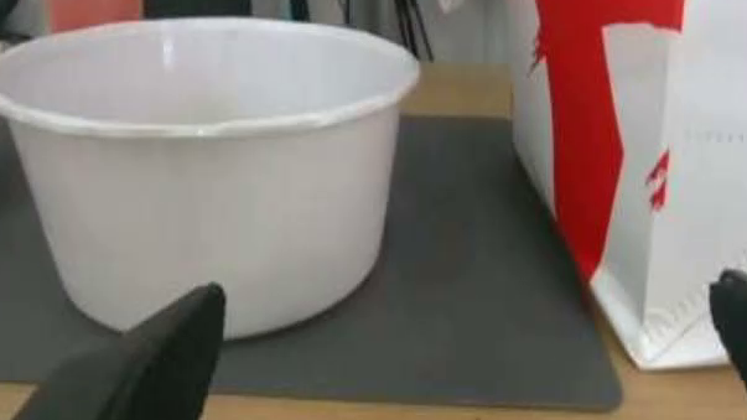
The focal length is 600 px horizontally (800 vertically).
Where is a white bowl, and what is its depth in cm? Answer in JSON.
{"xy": [200, 149], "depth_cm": 25.5}
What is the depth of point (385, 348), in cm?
31.2
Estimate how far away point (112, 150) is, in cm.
25.2
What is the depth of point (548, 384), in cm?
29.3
